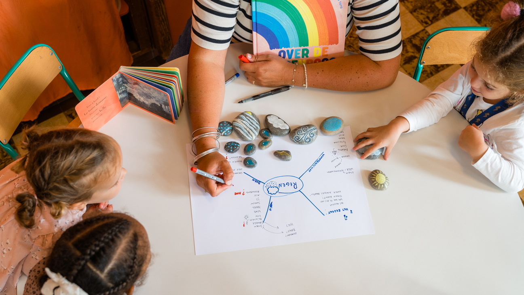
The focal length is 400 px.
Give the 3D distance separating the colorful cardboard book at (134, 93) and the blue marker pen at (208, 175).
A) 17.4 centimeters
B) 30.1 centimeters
B)
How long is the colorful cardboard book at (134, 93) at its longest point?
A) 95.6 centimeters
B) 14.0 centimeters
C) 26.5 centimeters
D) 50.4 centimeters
C)
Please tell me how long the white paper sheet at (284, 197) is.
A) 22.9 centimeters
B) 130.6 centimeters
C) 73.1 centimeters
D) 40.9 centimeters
D)
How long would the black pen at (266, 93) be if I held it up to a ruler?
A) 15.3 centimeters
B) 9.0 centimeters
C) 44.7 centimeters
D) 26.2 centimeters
A)
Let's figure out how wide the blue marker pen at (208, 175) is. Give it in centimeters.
0.9 centimeters
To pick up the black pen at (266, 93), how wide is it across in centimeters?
1.1 centimeters
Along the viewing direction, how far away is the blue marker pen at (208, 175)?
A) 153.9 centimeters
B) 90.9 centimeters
B)
